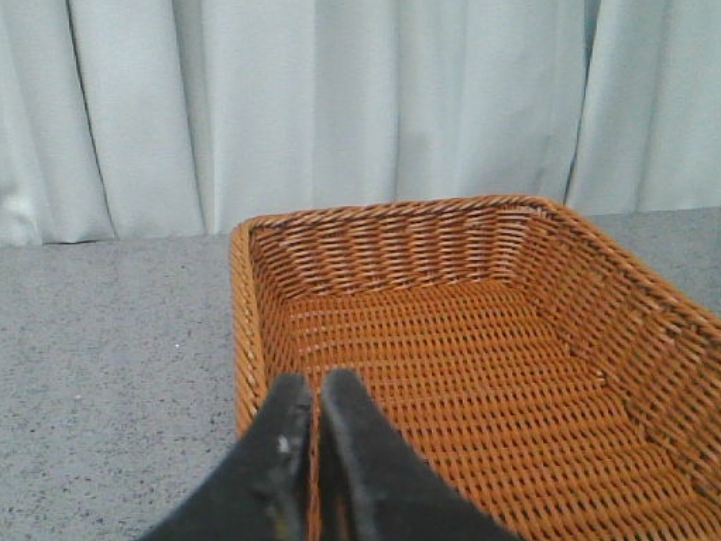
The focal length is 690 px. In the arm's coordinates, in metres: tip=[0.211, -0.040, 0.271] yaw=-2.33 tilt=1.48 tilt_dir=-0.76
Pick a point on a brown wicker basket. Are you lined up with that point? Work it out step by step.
Brown wicker basket: at (593, 286)
Where the gripper would land if it went straight down: below the image
Error right in the image ≈ 0.179 m
Error up in the image ≈ 0.287 m
Image right, in the arm's axes = (cos(yaw), sin(yaw)) = (cos(-2.33), sin(-2.33)) = (-0.688, -0.725)
Image up, in the arm's axes = (-sin(yaw), cos(yaw)) = (0.725, -0.688)
Move = error right × image right + error up × image up = 0.179 × (-0.688, -0.725) + 0.287 × (0.725, -0.688) = (0.085, -0.327) m
New position = tip + move = (0.211, -0.040) + (0.085, -0.327) = (0.296, -0.367) m
Distance to move = √(0.085² + (-0.327)²) = 0.338 m
Lined up (within 0.02 m)? 0.338 ≥ 0.02, so no
